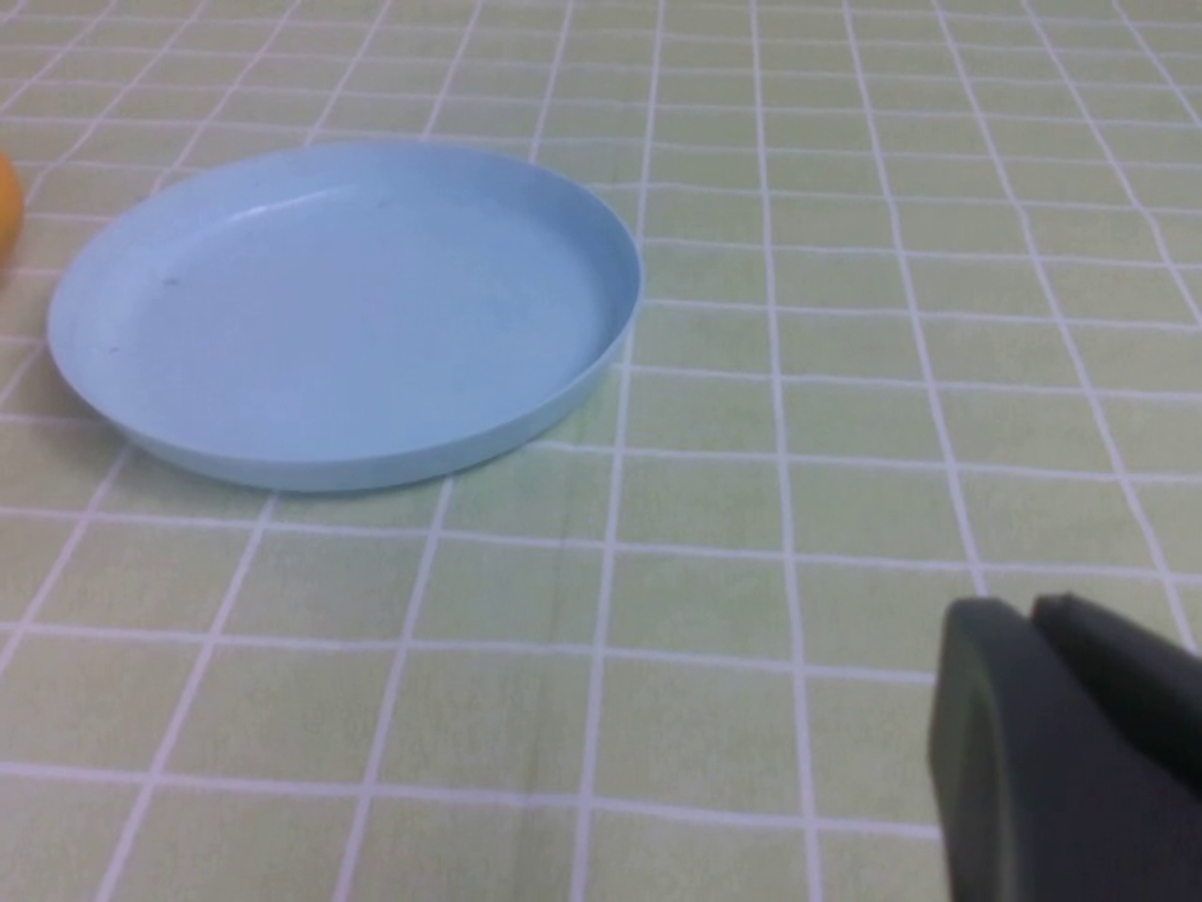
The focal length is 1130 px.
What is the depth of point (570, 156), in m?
0.461
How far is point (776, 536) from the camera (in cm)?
30.9
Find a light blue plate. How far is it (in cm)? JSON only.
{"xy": [327, 318], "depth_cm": 37.3}
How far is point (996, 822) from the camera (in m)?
0.077
